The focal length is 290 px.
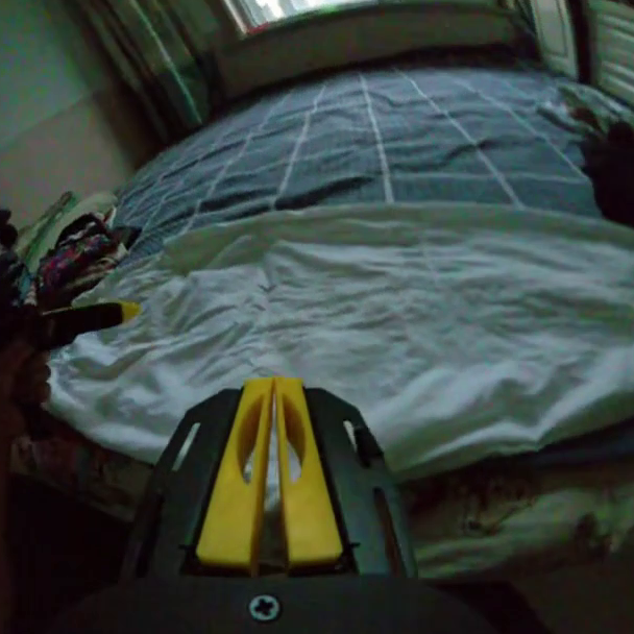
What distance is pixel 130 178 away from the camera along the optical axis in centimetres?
153.6

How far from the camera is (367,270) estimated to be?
0.384m

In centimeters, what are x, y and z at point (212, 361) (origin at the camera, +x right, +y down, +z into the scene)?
(-13.0, 5.2, 34.8)

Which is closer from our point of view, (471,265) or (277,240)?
(471,265)

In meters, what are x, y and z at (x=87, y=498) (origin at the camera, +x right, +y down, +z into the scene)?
(-0.392, 0.288, 0.330)

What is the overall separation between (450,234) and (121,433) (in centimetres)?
52.1

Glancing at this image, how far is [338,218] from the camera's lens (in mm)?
448

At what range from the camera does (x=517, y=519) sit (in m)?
0.191

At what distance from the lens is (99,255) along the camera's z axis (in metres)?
0.667

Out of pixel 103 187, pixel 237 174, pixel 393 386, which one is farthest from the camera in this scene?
pixel 103 187

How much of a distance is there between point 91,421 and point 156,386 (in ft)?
0.402

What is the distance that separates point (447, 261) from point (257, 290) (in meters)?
0.264

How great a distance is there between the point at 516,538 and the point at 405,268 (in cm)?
32.6

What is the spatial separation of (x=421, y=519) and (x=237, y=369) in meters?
0.256

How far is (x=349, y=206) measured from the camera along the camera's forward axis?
1.463ft

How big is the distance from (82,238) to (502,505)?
1065mm

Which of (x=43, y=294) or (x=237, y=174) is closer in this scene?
(x=43, y=294)

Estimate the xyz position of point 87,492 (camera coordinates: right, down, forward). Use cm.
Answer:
(-38.1, 26.9, 32.6)

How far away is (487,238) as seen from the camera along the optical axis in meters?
0.388

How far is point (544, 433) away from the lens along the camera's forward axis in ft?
0.705

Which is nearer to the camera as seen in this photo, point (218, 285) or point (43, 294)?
point (218, 285)

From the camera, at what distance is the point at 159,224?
76.3cm

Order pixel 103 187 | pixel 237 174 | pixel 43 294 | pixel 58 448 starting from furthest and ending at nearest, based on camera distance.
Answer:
pixel 103 187, pixel 237 174, pixel 43 294, pixel 58 448
